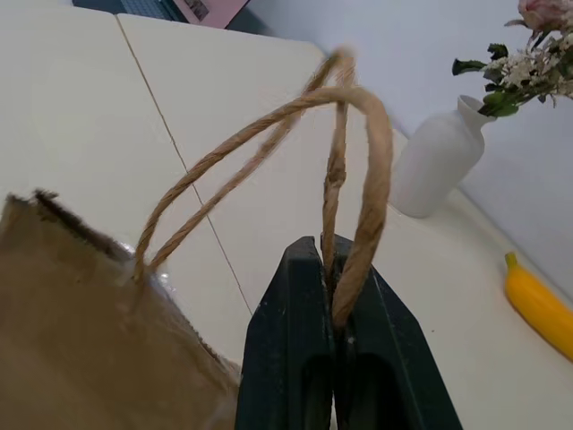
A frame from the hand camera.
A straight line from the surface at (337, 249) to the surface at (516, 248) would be 53.8 centimeters long.
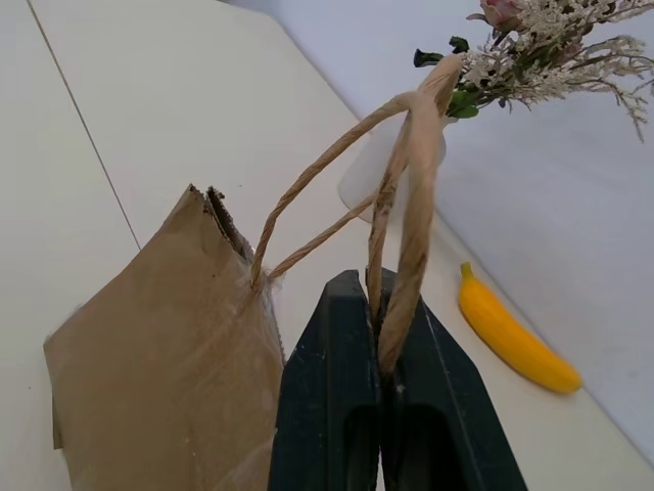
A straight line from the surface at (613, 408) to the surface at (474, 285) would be 20.8 centimeters long.
